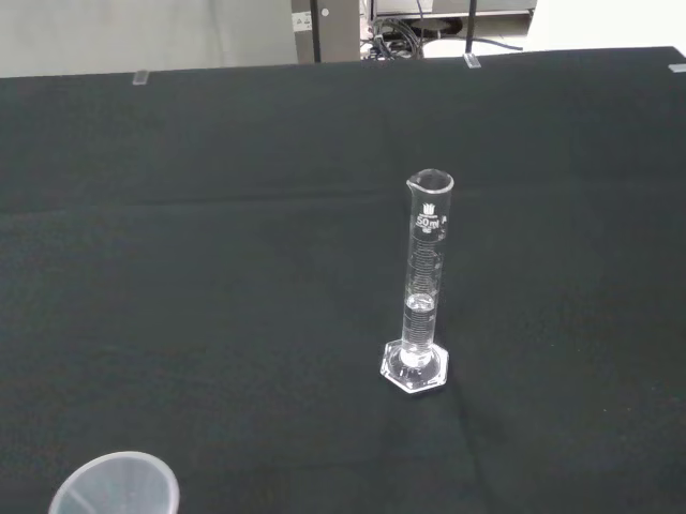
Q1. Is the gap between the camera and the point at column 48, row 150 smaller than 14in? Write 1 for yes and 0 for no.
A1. 0

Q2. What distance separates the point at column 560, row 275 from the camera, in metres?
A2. 0.654

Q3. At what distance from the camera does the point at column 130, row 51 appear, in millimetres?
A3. 1978

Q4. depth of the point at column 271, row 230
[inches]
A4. 28.0

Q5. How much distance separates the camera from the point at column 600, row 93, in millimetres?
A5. 930

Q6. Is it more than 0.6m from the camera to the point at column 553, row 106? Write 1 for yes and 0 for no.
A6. 1

